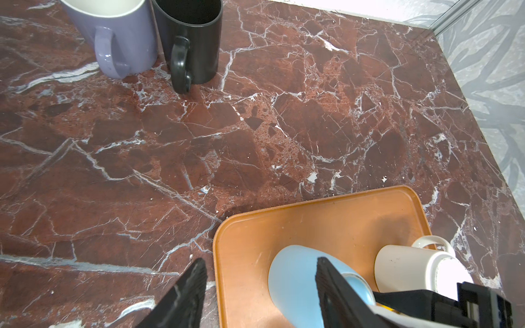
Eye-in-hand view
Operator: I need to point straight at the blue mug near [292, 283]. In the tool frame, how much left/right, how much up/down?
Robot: It's 3.4 centimeters right and 10.3 centimeters down.
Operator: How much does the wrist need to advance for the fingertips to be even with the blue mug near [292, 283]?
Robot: About 5.7 centimeters along the axis.
